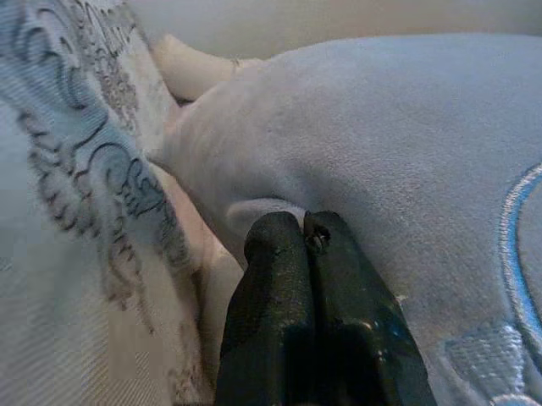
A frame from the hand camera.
Looking at this photo, what's the depth of the point at <315, 323>? Report lengths in centimetres. Return JSON.
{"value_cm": 6.5}
Is the point at <522, 111> more distant from the camera than 7 centimetres? Return JSON.
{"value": true}
depth from camera for the point at <394, 212>
Report lengths in centimetres. Return JSON.
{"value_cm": 8.6}
